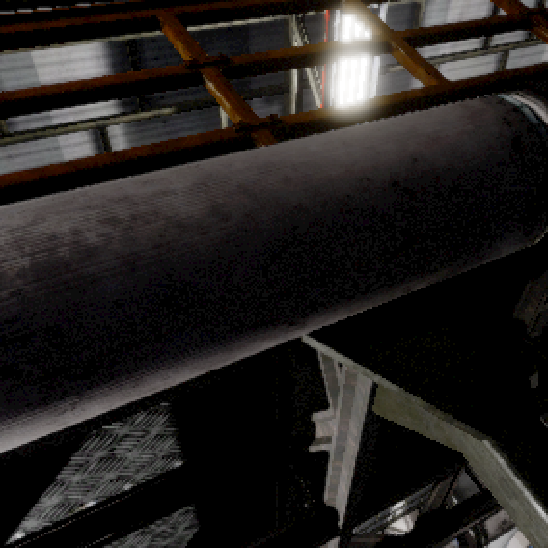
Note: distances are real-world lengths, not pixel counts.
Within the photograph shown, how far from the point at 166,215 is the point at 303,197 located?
30 centimetres

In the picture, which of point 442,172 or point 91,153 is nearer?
point 442,172

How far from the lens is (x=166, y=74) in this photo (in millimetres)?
2937

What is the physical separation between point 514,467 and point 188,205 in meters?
1.05

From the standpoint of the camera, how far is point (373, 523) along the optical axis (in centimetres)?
2400

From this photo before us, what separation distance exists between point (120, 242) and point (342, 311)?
0.56 metres

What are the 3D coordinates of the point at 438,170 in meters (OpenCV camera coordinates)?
(0.44, -0.26, 1.59)

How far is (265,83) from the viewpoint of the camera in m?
8.40

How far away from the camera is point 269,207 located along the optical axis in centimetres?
145

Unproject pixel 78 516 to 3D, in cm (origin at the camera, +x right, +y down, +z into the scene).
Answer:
(-102, 133, 352)

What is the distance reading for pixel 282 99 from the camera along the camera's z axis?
8655mm

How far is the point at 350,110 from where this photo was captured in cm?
281

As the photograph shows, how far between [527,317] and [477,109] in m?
3.06

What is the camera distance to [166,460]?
3603 mm

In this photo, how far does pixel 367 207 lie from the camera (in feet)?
4.97

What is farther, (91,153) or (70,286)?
(91,153)

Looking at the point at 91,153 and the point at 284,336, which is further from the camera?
the point at 91,153

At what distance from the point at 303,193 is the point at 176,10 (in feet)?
7.21

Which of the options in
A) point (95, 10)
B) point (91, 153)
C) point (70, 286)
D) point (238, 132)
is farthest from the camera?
point (91, 153)

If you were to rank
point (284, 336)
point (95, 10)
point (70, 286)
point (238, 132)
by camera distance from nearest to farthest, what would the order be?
1. point (70, 286)
2. point (284, 336)
3. point (238, 132)
4. point (95, 10)

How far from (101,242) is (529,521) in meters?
1.26

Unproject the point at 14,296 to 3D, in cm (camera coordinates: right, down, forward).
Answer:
(-46, 5, 129)

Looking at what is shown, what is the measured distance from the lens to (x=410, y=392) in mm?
1692
